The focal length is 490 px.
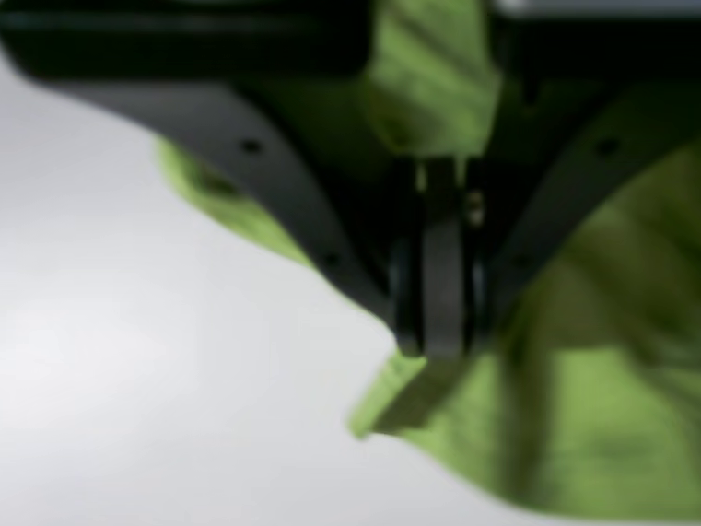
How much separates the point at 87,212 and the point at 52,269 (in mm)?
22

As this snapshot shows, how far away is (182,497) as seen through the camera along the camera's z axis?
0.546 feet

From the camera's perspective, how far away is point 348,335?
17.1 centimetres

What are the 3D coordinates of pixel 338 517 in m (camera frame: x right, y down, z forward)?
(-0.004, 0.084, 0.162)

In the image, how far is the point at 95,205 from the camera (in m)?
0.188

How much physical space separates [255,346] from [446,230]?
0.102 meters

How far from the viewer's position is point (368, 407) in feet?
0.539

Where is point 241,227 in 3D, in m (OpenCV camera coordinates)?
(-0.037, -0.012, 0.179)

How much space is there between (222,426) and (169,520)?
0.032 metres

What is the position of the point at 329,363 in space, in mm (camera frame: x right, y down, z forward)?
(-7, 35, 170)

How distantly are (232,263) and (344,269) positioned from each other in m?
0.099

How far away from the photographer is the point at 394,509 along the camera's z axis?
161mm

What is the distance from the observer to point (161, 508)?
0.167m

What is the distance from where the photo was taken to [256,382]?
0.171 meters

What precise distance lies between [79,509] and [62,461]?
0.016m

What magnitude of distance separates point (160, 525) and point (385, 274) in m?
0.127

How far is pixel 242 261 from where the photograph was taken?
0.179m

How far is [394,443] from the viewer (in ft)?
0.539
